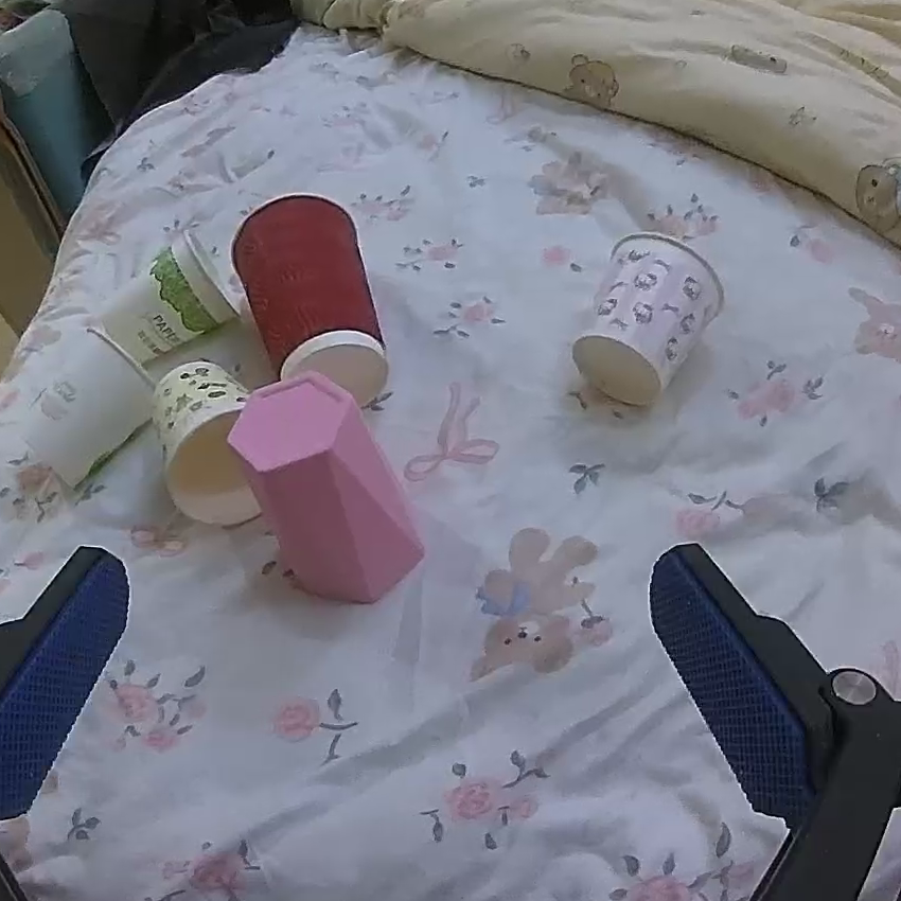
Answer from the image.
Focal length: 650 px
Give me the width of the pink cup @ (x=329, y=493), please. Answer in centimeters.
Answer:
Around 5.4 centimeters.
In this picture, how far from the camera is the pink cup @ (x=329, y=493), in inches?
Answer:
Around 9.7 inches.
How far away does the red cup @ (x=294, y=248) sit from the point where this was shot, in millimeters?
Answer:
Around 381 millimeters.
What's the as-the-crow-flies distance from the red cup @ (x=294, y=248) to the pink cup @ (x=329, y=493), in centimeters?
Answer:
Around 18.3 centimeters.
